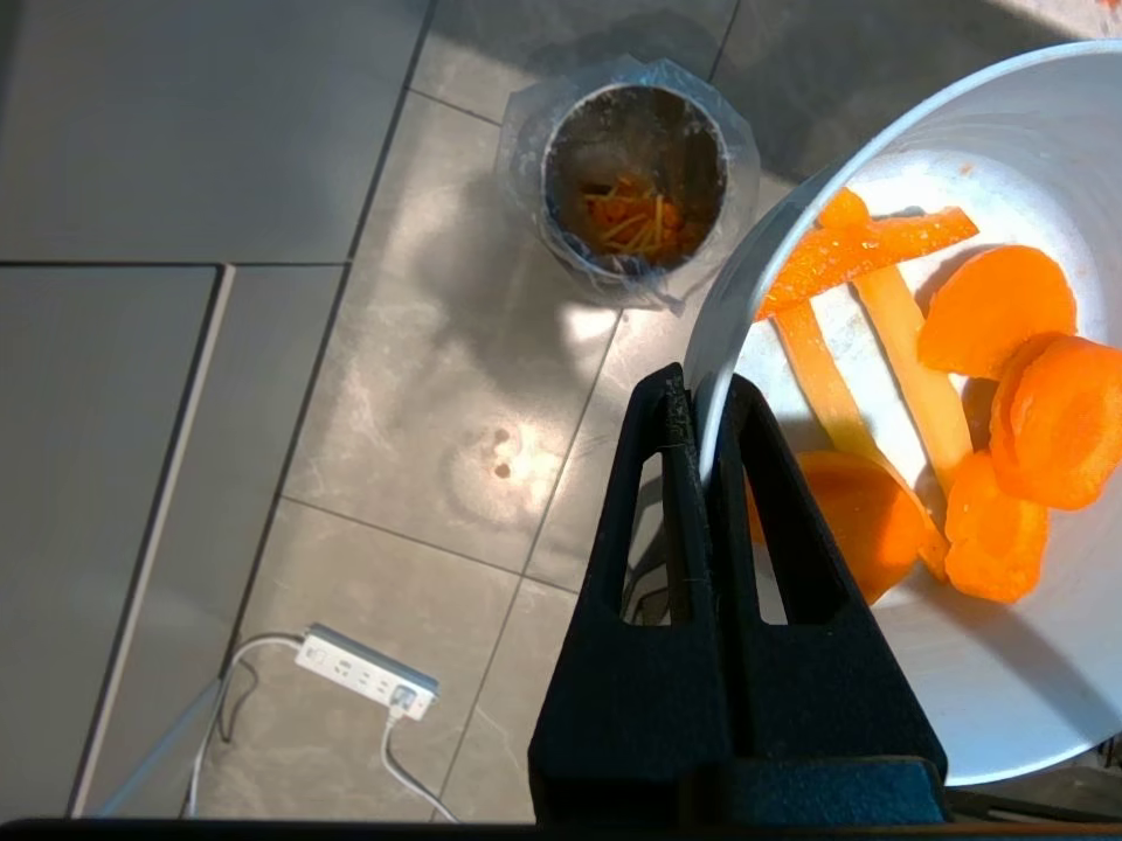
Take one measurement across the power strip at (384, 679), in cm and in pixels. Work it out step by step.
True size ~ 21.0 cm
Opposite edges: (302, 641), (431, 702)
Apparent size = sqrt((431 - 302)**2 + (702 - 641)**2) = 143 px
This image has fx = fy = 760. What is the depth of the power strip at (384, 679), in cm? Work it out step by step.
Distance from the camera = focal length * true size / apparent size = 760 * 21.0 / 143 = 111.6 cm
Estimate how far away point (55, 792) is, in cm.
64.8
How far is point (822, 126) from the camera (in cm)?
103.0
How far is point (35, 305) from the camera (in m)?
0.407
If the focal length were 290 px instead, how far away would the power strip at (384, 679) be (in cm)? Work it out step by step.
Distance from the camera = focal length * true size / apparent size = 290 * 21.0 / 143 = 42.6 cm
